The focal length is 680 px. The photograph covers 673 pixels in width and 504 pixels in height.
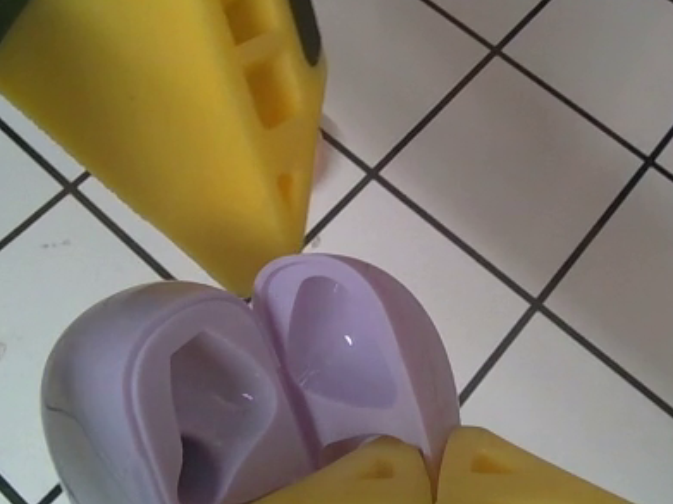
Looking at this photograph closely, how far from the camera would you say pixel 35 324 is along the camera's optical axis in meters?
0.309

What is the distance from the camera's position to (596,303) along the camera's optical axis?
0.304m

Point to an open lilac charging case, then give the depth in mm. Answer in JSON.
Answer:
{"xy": [197, 422], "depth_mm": 84}

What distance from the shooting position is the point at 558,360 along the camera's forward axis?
0.295m

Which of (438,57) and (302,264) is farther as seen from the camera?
(438,57)

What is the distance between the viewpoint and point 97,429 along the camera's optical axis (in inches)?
3.07

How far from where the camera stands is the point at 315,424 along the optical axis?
0.091 metres

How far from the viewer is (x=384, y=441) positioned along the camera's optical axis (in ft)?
0.289

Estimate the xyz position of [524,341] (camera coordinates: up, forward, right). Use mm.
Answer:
(-40, 299, 84)

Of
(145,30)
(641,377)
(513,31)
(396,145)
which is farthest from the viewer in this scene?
(513,31)

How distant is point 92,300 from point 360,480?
0.846ft

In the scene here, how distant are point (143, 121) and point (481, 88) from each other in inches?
10.53

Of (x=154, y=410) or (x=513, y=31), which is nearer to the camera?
(x=154, y=410)

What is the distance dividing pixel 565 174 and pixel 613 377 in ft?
0.332

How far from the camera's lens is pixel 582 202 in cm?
32.1

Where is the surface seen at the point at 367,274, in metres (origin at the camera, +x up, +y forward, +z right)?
(-0.003, 0.081, 0.004)

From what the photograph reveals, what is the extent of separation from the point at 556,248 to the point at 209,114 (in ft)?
0.809

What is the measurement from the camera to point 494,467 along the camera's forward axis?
7.9cm
